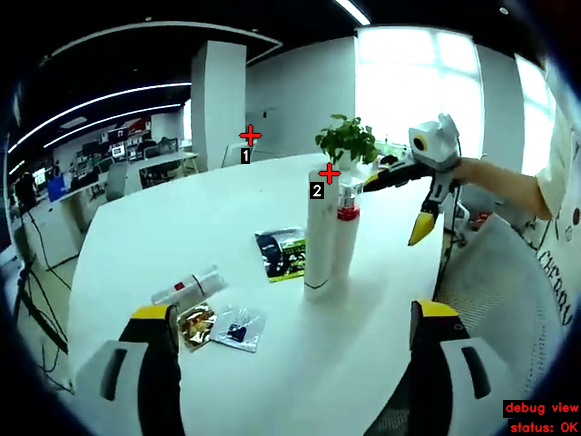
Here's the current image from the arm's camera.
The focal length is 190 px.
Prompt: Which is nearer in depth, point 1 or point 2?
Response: Point 2

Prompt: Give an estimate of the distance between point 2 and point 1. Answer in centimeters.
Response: 385 cm

